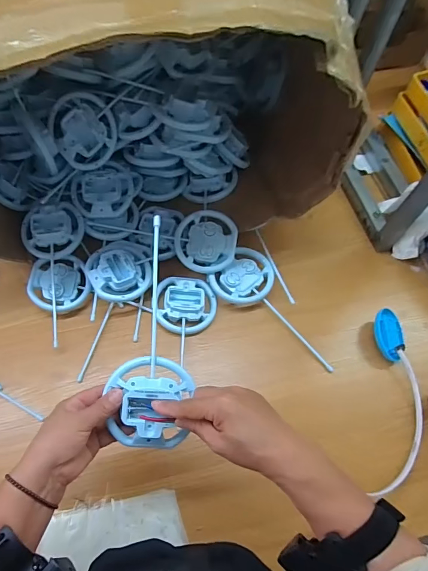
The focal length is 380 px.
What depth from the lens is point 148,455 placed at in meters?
0.52

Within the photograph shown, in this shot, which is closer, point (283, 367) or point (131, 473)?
point (131, 473)

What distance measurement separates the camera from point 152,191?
29.38 inches

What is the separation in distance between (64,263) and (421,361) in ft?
1.96

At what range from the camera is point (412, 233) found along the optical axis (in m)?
0.69

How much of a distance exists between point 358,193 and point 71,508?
71.2 centimetres

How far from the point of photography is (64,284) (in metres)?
0.62

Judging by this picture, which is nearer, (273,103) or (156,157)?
(156,157)

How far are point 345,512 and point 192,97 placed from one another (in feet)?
1.85

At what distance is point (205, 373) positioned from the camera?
597 mm

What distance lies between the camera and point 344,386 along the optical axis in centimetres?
59.1

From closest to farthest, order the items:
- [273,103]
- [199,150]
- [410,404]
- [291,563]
[291,563], [410,404], [199,150], [273,103]

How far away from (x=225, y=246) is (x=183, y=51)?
281 millimetres

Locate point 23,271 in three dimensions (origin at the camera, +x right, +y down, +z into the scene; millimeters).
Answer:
(-327, -24, 620)

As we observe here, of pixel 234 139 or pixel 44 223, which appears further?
pixel 234 139

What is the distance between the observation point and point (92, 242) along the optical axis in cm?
66.9

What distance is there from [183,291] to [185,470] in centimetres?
28.1

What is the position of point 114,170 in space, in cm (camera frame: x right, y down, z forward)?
(-17.5, -19.0, 67.1)

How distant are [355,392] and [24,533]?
487mm

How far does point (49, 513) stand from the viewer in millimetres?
319

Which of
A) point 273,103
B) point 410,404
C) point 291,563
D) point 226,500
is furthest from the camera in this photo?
point 273,103

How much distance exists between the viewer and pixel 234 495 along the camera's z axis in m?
0.48

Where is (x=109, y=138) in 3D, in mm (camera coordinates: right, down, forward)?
(-172, -229, 643)
